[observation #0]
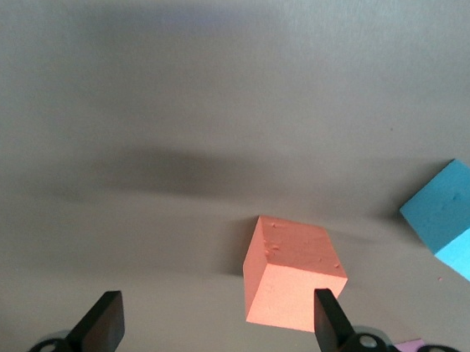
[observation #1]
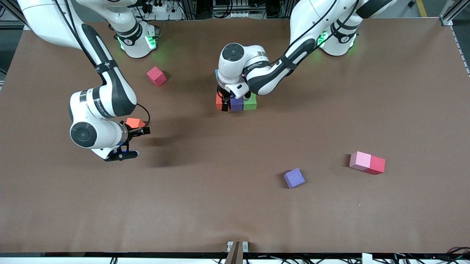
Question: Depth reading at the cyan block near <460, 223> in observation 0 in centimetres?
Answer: About 21.6 cm

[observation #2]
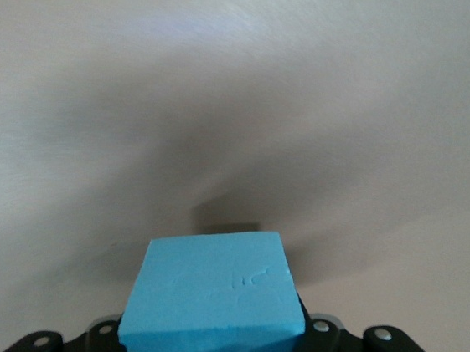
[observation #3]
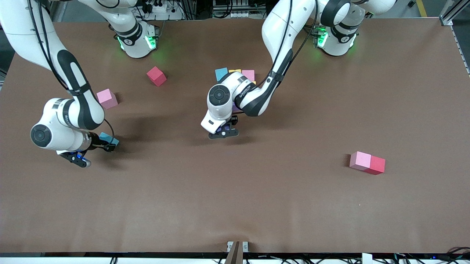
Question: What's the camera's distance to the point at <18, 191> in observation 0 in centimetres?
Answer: About 26.8 cm

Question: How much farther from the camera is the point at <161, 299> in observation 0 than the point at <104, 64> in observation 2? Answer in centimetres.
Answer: 17.7 cm

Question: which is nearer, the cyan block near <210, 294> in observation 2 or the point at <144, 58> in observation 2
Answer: The cyan block near <210, 294> in observation 2

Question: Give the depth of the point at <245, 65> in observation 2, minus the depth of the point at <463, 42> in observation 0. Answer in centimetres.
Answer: -6.2 cm

